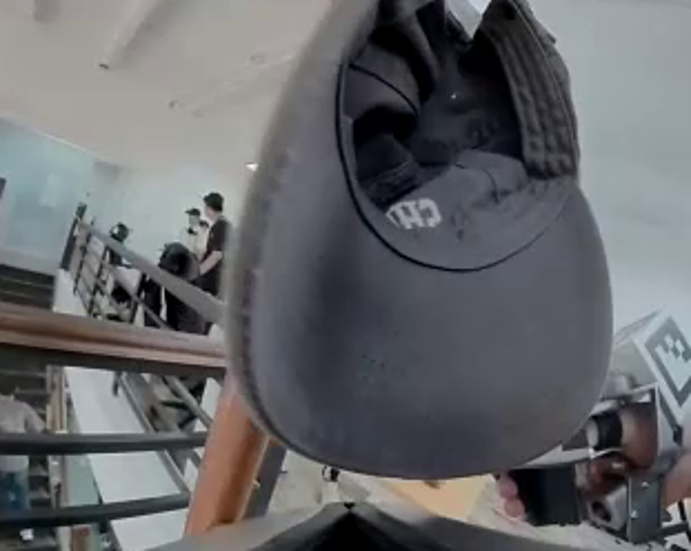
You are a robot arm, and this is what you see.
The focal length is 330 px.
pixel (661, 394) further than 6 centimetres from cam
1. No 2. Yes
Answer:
2
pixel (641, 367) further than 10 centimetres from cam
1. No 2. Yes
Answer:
2
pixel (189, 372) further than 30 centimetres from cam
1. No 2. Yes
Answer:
2
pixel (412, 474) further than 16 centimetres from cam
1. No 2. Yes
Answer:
1
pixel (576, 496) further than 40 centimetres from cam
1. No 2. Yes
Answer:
1
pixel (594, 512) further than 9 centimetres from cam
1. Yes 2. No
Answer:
1
